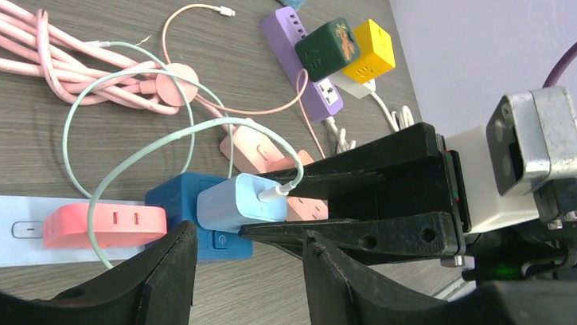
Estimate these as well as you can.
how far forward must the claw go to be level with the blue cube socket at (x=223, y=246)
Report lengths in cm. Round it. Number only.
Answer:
4
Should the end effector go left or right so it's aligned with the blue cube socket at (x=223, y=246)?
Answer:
left
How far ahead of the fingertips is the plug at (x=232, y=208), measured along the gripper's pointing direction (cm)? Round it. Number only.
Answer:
4
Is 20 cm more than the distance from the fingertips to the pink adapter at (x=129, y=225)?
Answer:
Yes
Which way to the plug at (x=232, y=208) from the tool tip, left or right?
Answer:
left
